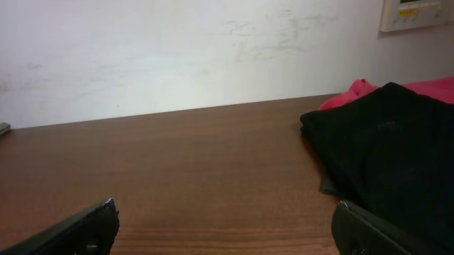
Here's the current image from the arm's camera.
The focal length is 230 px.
Need the left-right offset of the dark garment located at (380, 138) wrt the fingertips.
(A) right by 24.3 centimeters
(B) left by 24.3 centimeters
(A) right by 24.3 centimeters
How far does the arm still need to advance before the fingertips are even with the dark garment?
(A) 24.9 centimeters
(B) 53.2 centimeters
(C) 11.7 centimeters
(D) 113.4 centimeters
(A) 24.9 centimeters
